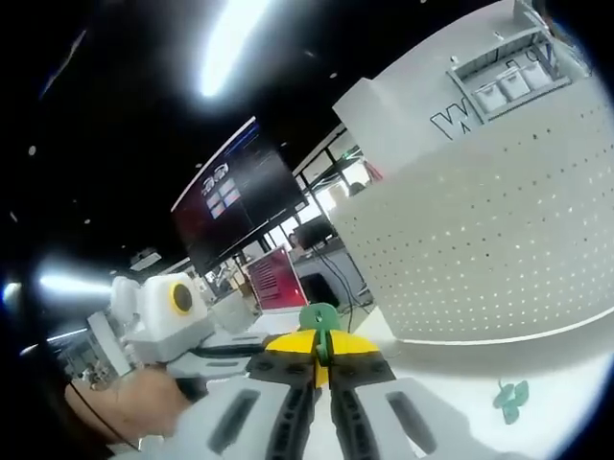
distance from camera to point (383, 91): 2173 millimetres.
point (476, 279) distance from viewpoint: 246 millimetres.
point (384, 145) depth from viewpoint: 2484 millimetres.
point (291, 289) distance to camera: 705 millimetres.
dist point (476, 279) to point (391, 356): 285 millimetres.
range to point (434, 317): 336 millimetres.
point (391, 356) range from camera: 405 millimetres.
